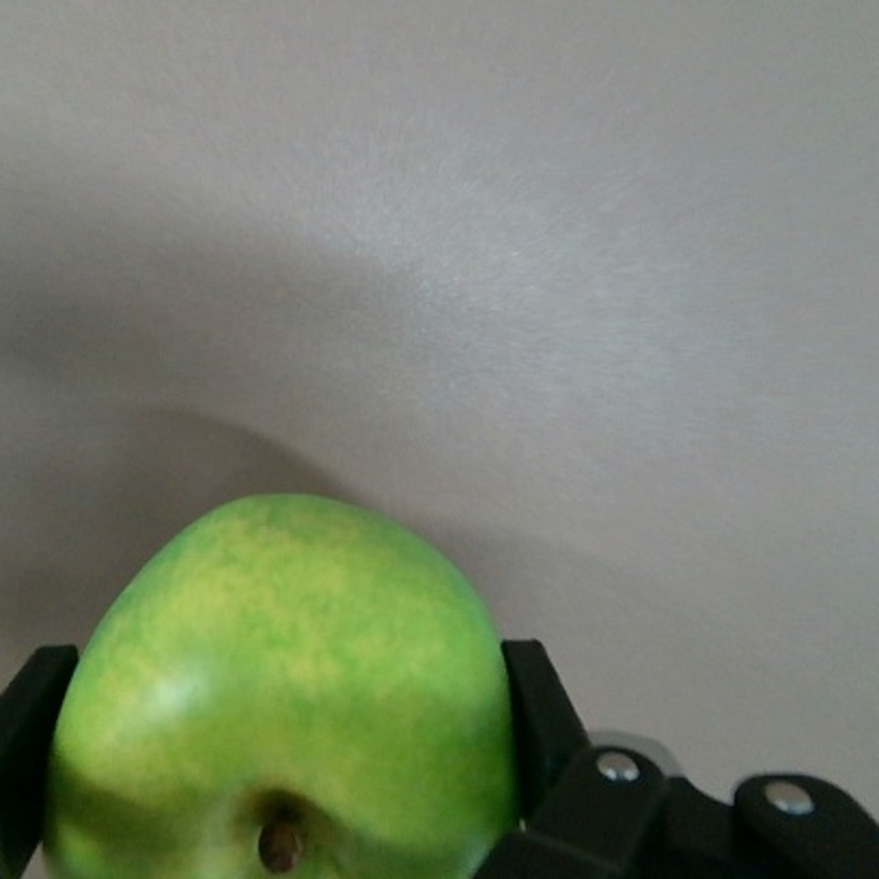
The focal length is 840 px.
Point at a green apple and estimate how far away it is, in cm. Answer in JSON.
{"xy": [285, 705], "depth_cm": 12.2}
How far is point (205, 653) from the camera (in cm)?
12.5
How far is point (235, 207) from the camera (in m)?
0.218
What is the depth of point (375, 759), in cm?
12.1
